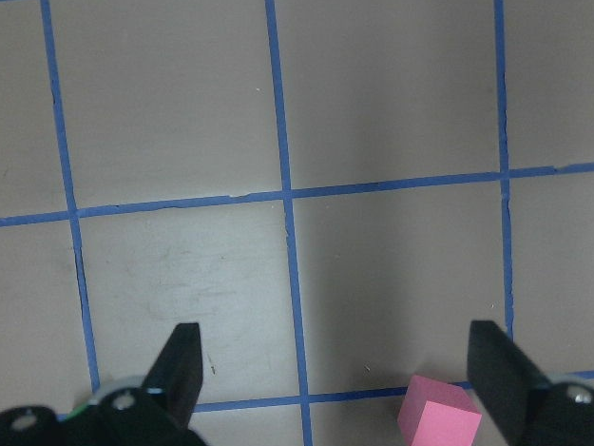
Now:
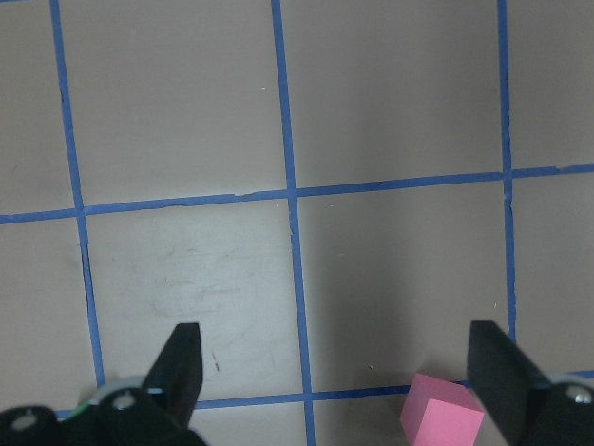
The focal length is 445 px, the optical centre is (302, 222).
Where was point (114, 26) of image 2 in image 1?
[106, 25]
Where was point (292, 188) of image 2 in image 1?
[287, 190]
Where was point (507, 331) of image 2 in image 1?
[506, 331]
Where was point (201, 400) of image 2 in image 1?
[198, 402]
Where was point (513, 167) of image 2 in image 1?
[510, 167]
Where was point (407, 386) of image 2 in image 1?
[404, 388]
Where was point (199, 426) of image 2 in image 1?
[197, 427]
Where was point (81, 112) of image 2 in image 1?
[73, 114]
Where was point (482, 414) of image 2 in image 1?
[480, 415]
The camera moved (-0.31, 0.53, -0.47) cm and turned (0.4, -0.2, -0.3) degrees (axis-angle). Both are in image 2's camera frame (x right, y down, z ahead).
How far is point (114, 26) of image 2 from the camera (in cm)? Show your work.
In image 1: (106, 25)
Lens distortion: small
With the camera's turn undone = (106, 25) rotated by (-0.4, 0.2, 0.3) degrees = (109, 28)
Disparity in x = 109 − 114 = -5 px, too small to triangulate
Depth by eye ≈ 47.4 cm
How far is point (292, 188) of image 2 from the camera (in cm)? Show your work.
In image 1: (287, 190)
Lens distortion: small
With the camera's turn undone = (287, 190) rotated by (-0.4, 0.2, 0.3) degrees = (289, 193)
Disparity in y = 193 − 188 = 5 px, too small to triangulate
Depth by eye ≈ 49.0 cm
